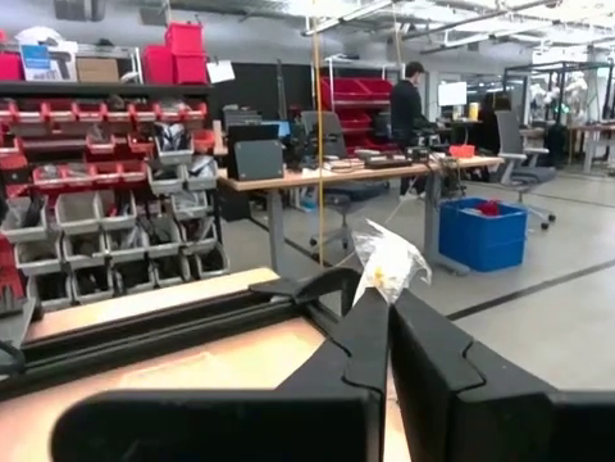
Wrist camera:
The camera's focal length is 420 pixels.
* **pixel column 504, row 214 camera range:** 2.7m
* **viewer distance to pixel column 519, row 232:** 2.8m
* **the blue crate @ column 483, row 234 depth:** 2.6m
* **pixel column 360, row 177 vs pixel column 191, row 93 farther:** pixel column 360, row 177
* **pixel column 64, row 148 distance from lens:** 1.8m
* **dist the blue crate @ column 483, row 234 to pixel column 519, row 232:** 0.3m
